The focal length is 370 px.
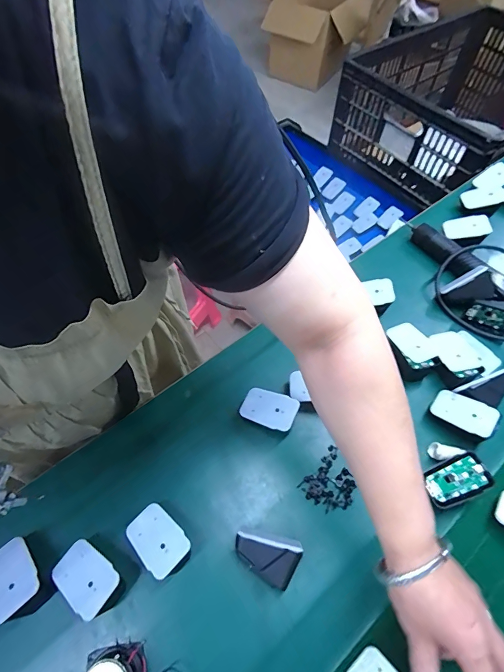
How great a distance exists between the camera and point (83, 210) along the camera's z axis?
175 mm

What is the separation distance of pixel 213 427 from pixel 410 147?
0.902 metres

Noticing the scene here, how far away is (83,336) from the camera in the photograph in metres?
0.234

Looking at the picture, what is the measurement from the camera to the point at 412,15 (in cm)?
180.2

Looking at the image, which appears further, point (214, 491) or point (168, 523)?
point (214, 491)

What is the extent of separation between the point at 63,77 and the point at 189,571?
450 millimetres

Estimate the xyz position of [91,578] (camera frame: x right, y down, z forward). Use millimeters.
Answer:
(-158, 238, 366)

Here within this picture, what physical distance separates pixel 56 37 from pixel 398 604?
40.9cm

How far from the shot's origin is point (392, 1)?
5.559 feet

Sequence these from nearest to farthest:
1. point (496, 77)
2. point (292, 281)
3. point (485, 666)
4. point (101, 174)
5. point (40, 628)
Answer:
point (101, 174) < point (292, 281) < point (485, 666) < point (40, 628) < point (496, 77)

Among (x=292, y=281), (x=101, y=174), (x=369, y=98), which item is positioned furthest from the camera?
(x=369, y=98)

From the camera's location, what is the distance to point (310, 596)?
1.289 feet

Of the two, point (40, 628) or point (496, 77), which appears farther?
point (496, 77)

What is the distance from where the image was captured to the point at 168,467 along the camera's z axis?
18.78 inches

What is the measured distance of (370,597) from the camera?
39.7 centimetres

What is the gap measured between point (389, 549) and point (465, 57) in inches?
64.61

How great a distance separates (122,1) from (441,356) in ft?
1.643

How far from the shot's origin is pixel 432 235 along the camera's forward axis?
0.626 metres

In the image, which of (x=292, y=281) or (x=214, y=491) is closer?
(x=292, y=281)

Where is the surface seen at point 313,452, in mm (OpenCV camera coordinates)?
(78, 147, 469)

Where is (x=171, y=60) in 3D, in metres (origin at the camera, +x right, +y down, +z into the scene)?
(-0.034, -0.115, 0.154)

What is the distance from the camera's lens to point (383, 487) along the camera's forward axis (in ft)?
0.975

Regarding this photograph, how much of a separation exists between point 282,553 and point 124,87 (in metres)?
0.400
